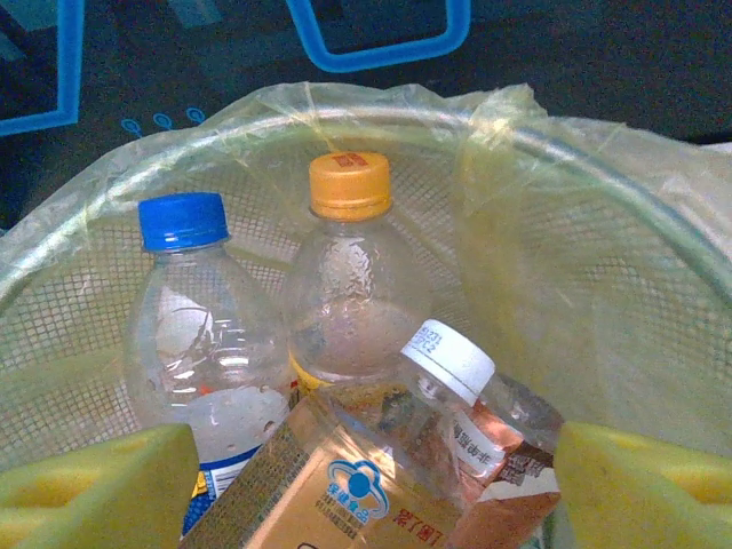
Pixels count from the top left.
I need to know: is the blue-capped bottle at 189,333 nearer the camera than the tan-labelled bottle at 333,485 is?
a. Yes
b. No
b. No
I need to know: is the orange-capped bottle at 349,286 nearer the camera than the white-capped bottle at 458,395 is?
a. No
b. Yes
a. No
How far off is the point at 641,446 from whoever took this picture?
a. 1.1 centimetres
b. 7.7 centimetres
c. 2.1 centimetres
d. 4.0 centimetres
b. 7.7 centimetres
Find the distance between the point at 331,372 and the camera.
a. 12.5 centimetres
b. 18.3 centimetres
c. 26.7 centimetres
b. 18.3 centimetres
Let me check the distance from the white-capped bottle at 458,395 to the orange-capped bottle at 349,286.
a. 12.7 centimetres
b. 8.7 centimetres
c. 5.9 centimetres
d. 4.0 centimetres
c. 5.9 centimetres
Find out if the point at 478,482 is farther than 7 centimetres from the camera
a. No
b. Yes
b. Yes
